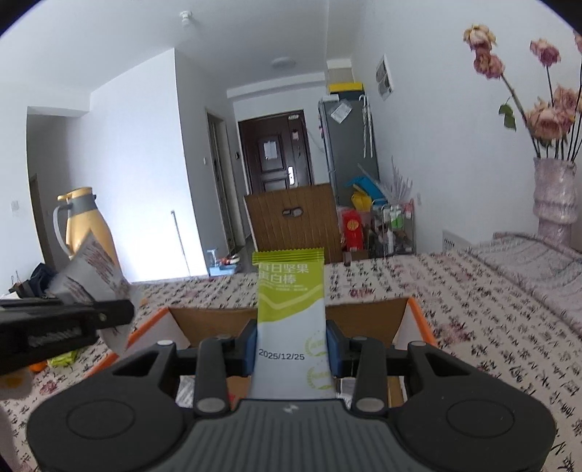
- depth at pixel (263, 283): 15 cm
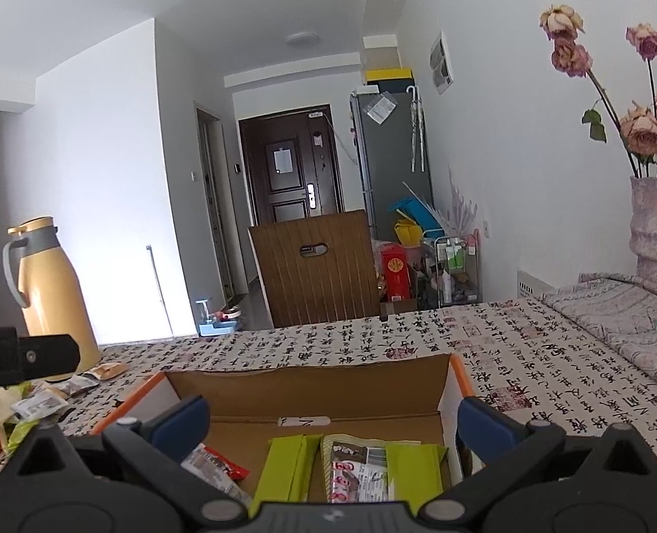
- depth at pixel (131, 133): 253 cm
